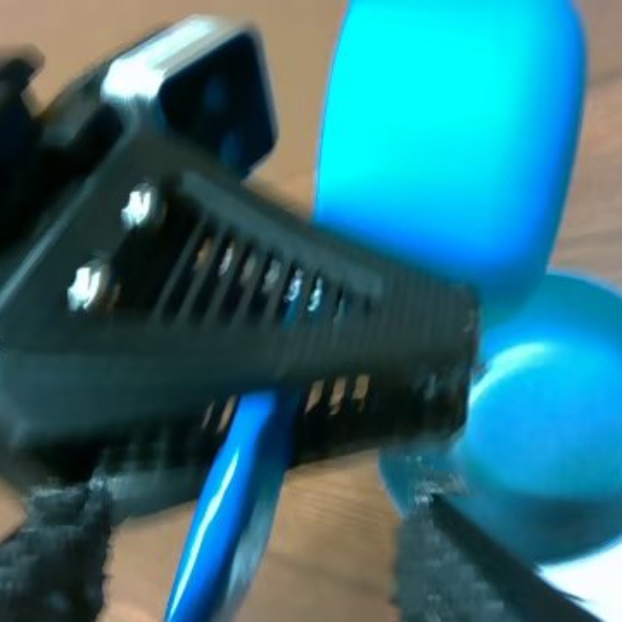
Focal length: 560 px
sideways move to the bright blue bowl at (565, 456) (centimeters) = 17.8 right
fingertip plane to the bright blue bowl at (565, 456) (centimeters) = 19.4
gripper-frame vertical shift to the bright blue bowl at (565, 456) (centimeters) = 14.6 down
